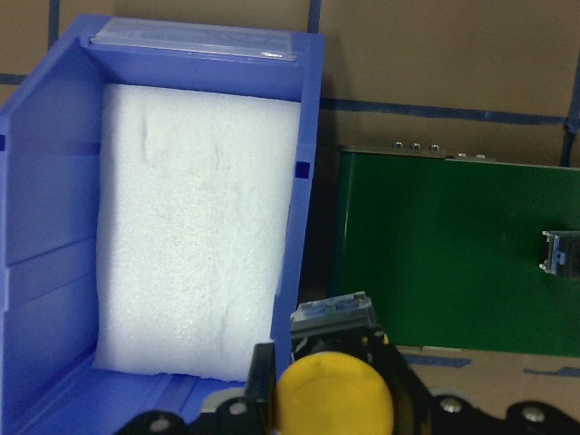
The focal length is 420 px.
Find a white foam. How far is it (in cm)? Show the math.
Pixel: (198, 163)
Edge pixels: (179, 372), (203, 92)
Apparent span = √((203 - 179)² + (372 - 92)²) = 281 px
Real span ≈ 25.1 cm
Distance from the camera = focal length · real span / apparent span = 420 · 25.1 / 281 = 37.5 cm
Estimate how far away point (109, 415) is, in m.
0.331
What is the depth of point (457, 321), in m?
0.332
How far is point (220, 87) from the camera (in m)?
0.354
